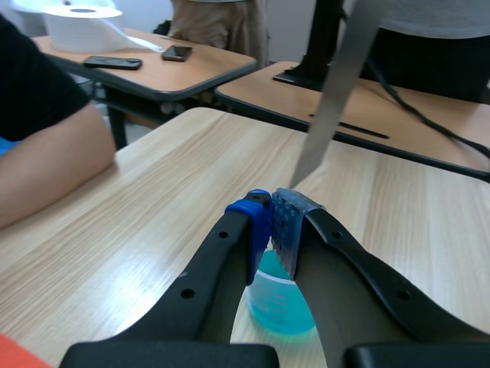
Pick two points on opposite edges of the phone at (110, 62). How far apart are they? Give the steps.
Physical size ≈ 16.3 cm
Edge pixels: (83, 61), (141, 64)
Size in pixels = √((141 − 83)² + (64 − 61)²) = 58 px
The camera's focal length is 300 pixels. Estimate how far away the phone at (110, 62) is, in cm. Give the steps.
Distance from the camera = focal length × physical size ÷ size in pixels = 300 × 16.3 ÷ 58 = 84.3 cm
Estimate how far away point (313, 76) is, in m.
0.882
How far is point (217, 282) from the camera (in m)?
0.072
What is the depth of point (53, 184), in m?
0.378
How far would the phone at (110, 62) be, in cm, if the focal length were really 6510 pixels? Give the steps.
Distance from the camera = focal length × physical size ÷ size in pixels = 6510 × 16.3 ÷ 58 = 1829.5 cm
